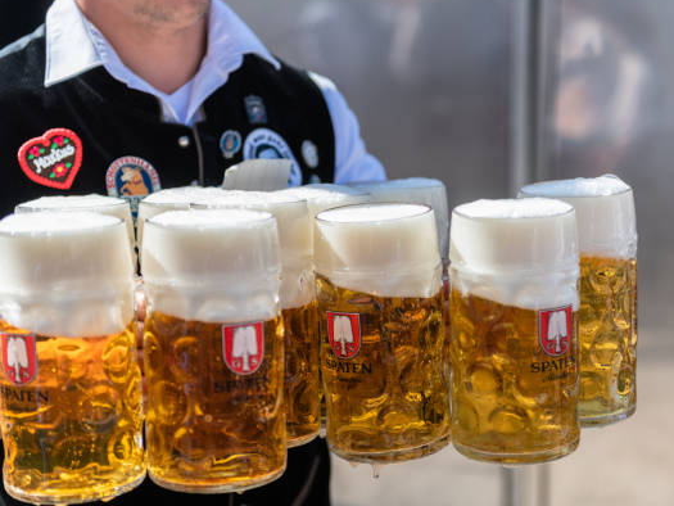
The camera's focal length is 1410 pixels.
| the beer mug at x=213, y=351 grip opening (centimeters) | 9.6 |
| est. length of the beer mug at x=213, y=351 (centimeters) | 19.5 |
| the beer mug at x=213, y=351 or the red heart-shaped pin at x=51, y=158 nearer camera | beer mug |
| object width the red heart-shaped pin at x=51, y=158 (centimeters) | 6.1 |
